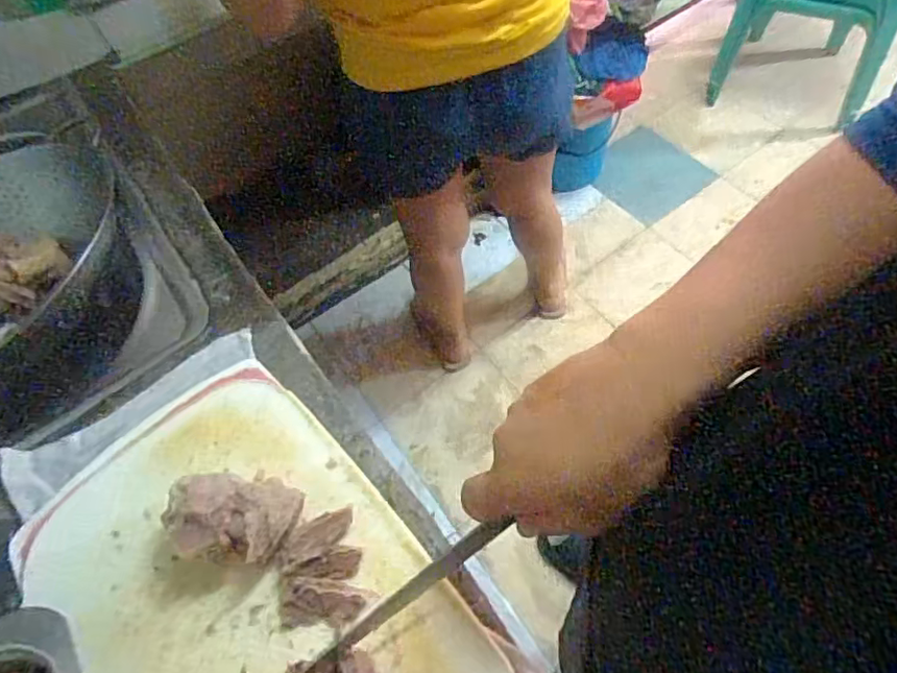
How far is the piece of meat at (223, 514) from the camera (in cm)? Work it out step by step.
Edge pixels: (165, 508), (297, 524)
True span: about 9.6 cm
Apparent span = sqrt((297 - 165)^2 + (524 - 508)^2) = 133 px
Focal length: about 610 px
Distance from the camera = focal length * true span / apparent span = 610 * 9.6 / 133 = 44.0 cm
